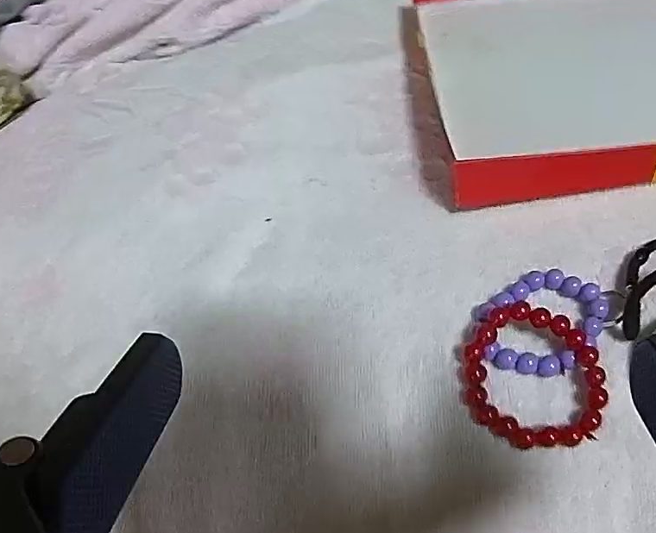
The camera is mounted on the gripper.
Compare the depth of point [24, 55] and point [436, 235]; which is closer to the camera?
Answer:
point [436, 235]
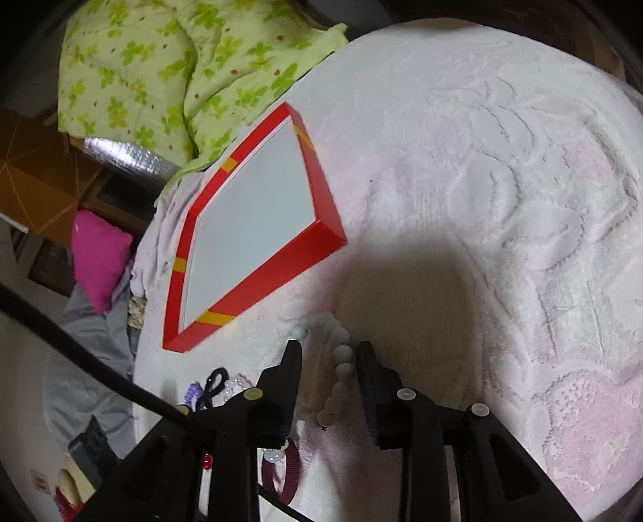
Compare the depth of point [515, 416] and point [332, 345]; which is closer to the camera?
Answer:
point [515, 416]
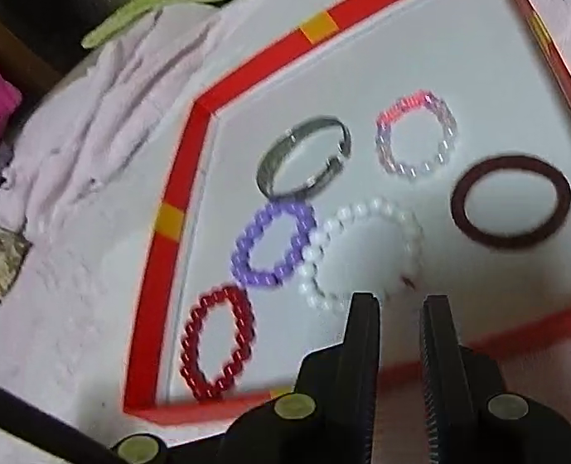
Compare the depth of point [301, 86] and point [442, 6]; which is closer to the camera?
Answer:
point [442, 6]
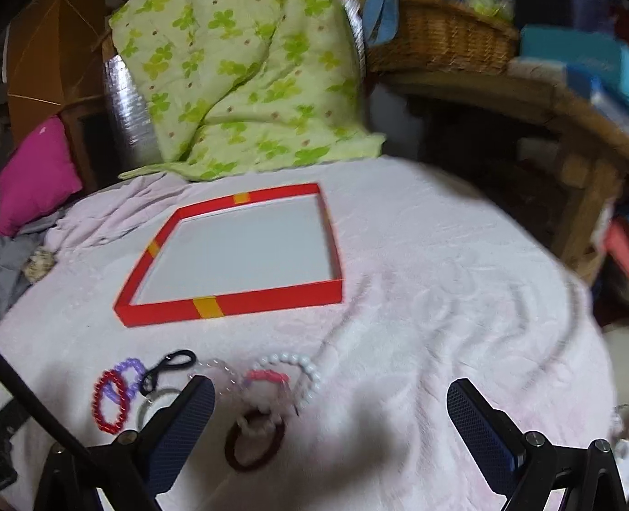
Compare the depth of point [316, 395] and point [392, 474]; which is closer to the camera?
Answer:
point [392, 474]
